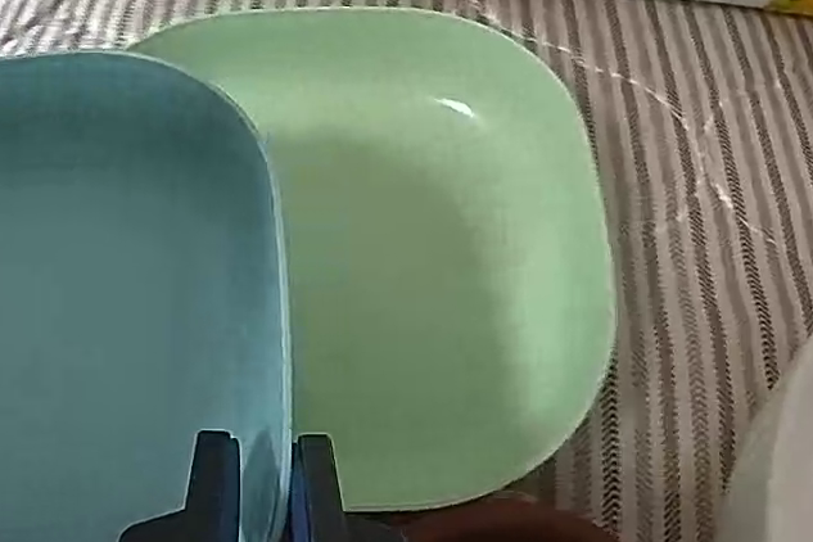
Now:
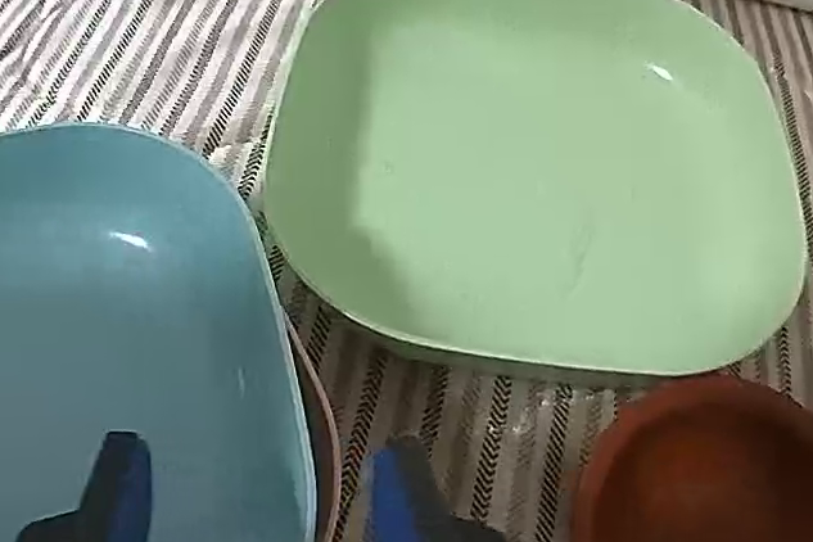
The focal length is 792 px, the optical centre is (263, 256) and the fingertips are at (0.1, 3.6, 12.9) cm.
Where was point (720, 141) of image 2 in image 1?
[525, 188]
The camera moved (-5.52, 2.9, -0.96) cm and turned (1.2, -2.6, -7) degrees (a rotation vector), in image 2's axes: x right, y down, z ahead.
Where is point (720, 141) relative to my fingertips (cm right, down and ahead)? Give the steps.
Match in image 1: (525, 188)
Lens distortion: too large to triangulate
Depth by eye: about 21.0 cm
Right of the camera: about 13.9 cm
Down from the camera: about -3.5 cm
Offset = (right, down, depth) - fingertips = (13.9, -3.5, 21.0) - (0.1, 3.6, 12.9) = (13.8, -7.1, 8.1) cm
If I closed now, would that point be between the fingertips? no
